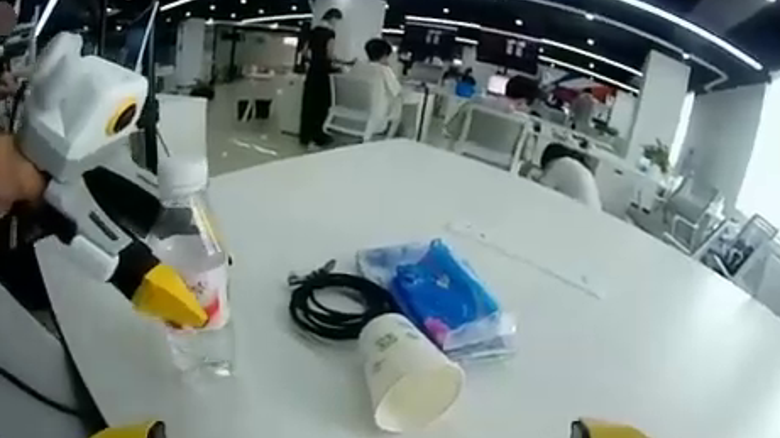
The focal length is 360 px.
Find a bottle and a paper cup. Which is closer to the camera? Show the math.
Bottle: pixel (183, 237), depth: about 19.9 cm
Paper cup: pixel (413, 381), depth: about 24.5 cm
Compare the depths: 19.9 < 24.5
Answer: bottle
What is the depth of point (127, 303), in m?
0.337
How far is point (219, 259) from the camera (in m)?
0.214
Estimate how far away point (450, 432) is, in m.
0.272
